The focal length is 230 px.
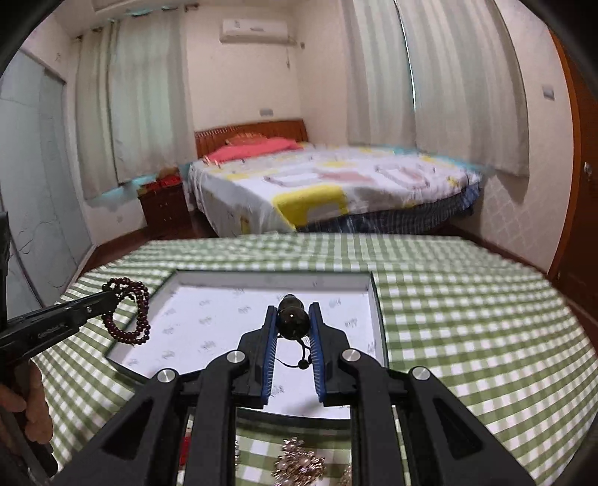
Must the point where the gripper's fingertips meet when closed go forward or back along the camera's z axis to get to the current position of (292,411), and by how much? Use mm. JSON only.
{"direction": "forward", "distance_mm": 53}

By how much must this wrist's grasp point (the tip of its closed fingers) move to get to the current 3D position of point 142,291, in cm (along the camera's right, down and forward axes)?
(-14.7, -0.3, 5.9)

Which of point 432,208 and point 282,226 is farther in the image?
point 432,208

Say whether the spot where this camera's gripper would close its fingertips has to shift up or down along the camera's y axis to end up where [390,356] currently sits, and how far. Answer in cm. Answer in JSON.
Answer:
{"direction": "down", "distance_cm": 7.6}

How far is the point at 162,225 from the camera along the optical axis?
197.1cm

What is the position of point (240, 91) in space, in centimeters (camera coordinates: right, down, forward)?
(-59.4, -192.7, 211.2)

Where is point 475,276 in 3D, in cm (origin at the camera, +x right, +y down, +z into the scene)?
(33.1, 3.6, 31.4)

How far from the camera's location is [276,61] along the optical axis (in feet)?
6.909

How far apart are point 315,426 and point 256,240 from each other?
419 millimetres

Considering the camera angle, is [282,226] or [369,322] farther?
[282,226]

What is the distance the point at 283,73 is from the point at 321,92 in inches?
25.57

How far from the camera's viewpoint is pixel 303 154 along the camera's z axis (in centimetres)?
158.5

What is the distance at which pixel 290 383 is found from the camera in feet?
0.688

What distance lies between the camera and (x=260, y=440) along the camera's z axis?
15.7 centimetres

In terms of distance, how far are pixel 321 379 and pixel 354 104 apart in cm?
226.2

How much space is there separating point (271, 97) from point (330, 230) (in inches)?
100.43

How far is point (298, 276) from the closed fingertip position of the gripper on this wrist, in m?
0.205

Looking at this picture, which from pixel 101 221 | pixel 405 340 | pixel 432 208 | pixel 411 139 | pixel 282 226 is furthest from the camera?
pixel 101 221

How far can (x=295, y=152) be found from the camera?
1897 millimetres

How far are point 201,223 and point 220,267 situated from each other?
1.941 metres

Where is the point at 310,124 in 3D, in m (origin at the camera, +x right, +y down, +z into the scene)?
(0.234, -1.660, 2.534)

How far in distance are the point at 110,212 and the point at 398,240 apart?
104.99 inches

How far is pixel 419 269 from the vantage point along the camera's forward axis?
0.347m

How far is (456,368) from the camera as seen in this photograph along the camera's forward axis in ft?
0.605

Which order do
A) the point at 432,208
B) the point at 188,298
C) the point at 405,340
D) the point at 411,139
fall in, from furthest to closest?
the point at 411,139, the point at 432,208, the point at 188,298, the point at 405,340

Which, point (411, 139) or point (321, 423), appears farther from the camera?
point (411, 139)

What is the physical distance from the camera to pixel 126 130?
1577 millimetres
